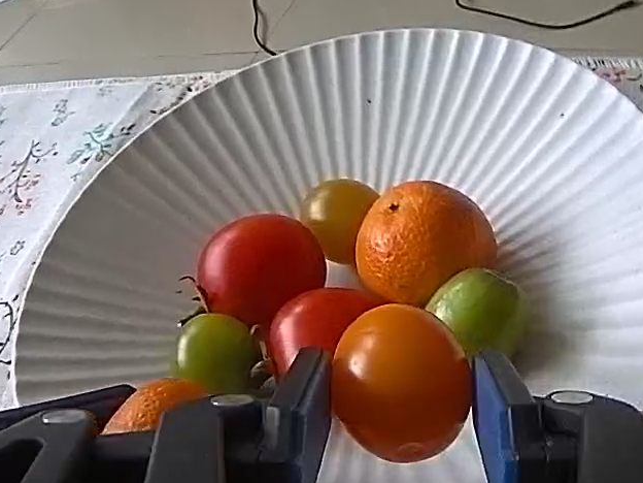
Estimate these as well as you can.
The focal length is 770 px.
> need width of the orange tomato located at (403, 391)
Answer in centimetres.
2.8 cm
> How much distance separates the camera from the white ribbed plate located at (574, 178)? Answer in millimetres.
232 mm
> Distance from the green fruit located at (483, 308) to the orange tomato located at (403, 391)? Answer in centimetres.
6.0 cm
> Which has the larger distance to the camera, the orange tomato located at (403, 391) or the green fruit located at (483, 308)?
the green fruit
